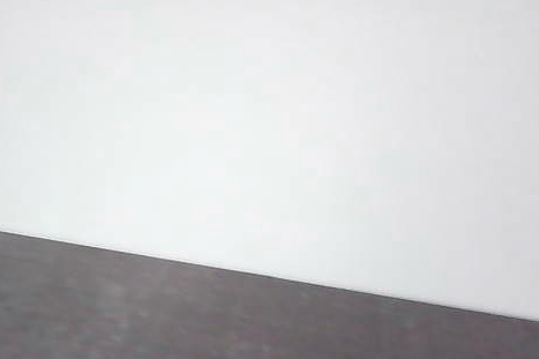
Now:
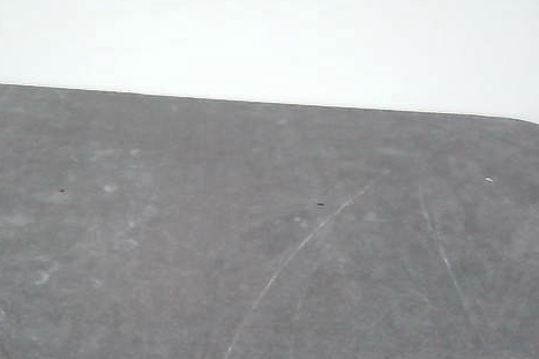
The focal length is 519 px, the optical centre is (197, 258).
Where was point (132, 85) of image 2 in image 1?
[269, 270]
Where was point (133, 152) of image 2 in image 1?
[266, 350]
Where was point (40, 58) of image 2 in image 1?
[195, 242]
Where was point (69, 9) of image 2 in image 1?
[226, 208]
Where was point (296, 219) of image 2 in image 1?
out of view
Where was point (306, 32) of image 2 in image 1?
[440, 244]
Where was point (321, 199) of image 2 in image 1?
out of view
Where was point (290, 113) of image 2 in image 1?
[419, 314]
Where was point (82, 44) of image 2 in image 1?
[232, 234]
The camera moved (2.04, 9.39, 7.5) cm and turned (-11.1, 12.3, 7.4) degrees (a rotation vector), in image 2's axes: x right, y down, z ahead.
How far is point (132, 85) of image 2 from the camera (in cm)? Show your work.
In image 1: (269, 270)
Lens distortion: small
With the camera's turn undone = (269, 270) rotated by (11.1, -12.3, -7.4) degrees = (152, 166)
Shift in y = 166 − 85 = 81 px
Pixels from centre = 166 − 258 = -92 px
Depth = (focal length × move down − pixels from centre × move ahead) ÷ shift = (519 × 9.39 − (-92) × 7.5) ÷ 81 = (4873.41 − (-690)) ÷ 81 = 5563.41 ÷ 81 = 68.7 cm
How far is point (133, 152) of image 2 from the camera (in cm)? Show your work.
In image 1: (266, 350)
Lens distortion: small
With the camera's turn undone = (266, 350) rotated by (11.1, -12.3, -7.4) degrees = (158, 246)
Shift in y = 246 − 152 = 94 px
Pixels from centre = 246 − 258 = -12 px
Depth = (focal length × move down − pixels from centre × move ahead) ÷ shift = (519 × 9.39 − (-12) × 7.5) ÷ 94 = (4873.41 − (-90)) ÷ 94 = 4963.41 ÷ 94 = 52.8 cm
